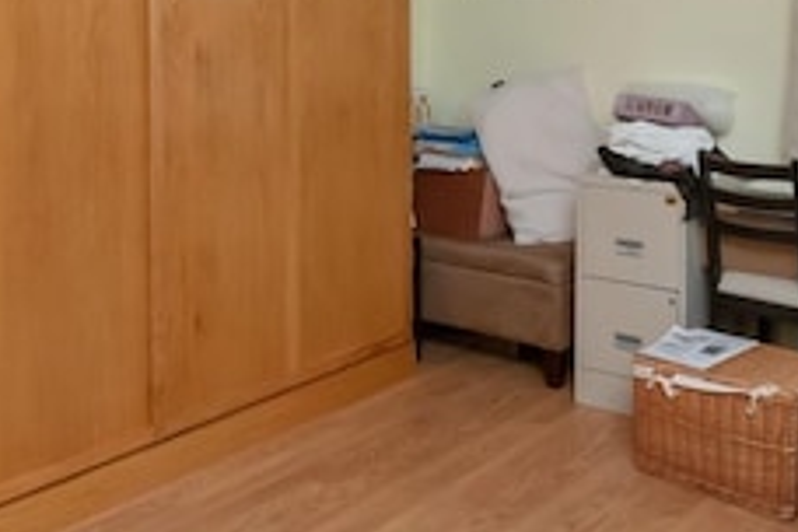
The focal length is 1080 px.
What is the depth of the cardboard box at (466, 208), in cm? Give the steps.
Opposite edges: (412, 208), (503, 208)
Physical size ≈ 33.0 cm
Size in the image = 503 - 412 = 91 px
Distance = focal length × physical size / size in the image = 1080 × 33.0 / 91 = 391.6 cm
